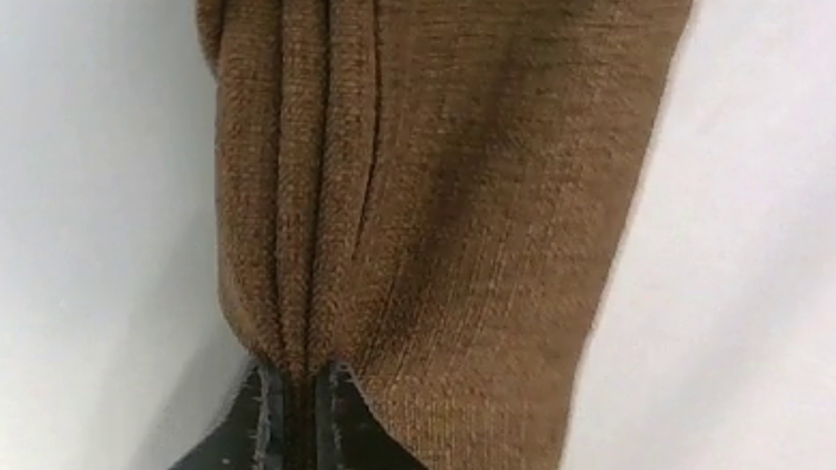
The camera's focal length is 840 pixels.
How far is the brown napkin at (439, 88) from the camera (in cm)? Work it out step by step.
Physical size ≈ 8.7 cm
Opposite edges: (200, 18), (646, 149)
Apparent size = √((646 − 200)² + (149 − 18)²) = 465 px
Distance from the camera = focal length × physical size ÷ apparent size = 840 × 8.7 ÷ 465 = 15.7 cm
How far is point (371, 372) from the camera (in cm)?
15.8
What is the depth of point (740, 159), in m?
0.17
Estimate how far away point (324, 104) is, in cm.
14.4
